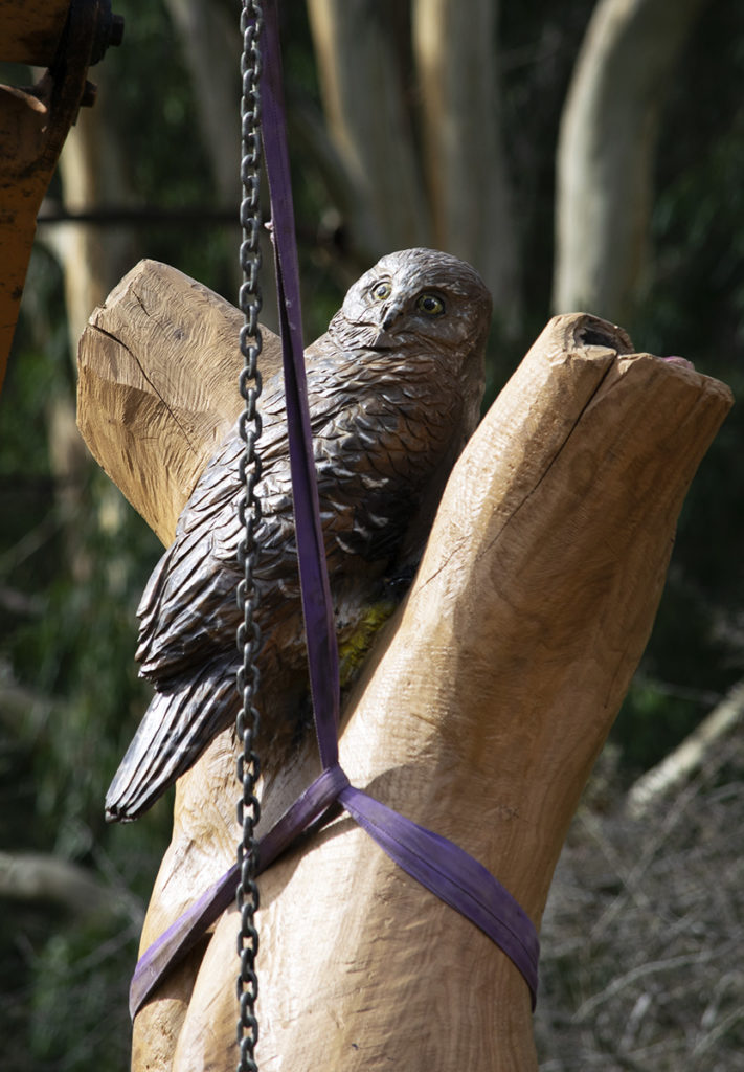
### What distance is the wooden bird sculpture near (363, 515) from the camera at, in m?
The distance from the camera to the wooden bird sculpture near (363, 515) is 1.78 meters.

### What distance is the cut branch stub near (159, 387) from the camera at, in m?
The distance from the camera to the cut branch stub near (159, 387) is 2.11 meters.

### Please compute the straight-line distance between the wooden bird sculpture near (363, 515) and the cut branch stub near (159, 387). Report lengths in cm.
The estimated distance from the cut branch stub near (159, 387) to the wooden bird sculpture near (363, 515) is 43 centimeters.

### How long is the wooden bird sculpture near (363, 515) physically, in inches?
Lengthwise, the wooden bird sculpture near (363, 515) comes in at around 24 inches.

